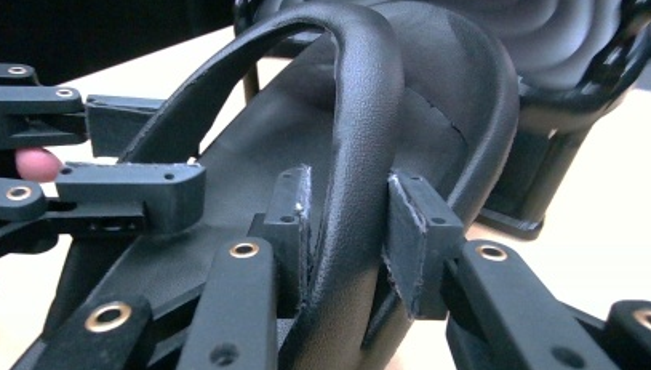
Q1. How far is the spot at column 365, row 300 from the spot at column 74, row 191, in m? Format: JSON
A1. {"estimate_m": 0.076}

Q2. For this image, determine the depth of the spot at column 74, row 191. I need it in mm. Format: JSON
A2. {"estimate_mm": 85}

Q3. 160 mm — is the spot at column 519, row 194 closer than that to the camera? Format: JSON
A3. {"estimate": false}

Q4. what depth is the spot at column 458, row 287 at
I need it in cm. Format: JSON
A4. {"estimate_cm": 6.5}

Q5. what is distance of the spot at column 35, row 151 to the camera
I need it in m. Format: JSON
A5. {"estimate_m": 0.129}

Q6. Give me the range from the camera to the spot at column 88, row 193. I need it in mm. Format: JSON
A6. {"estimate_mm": 84}

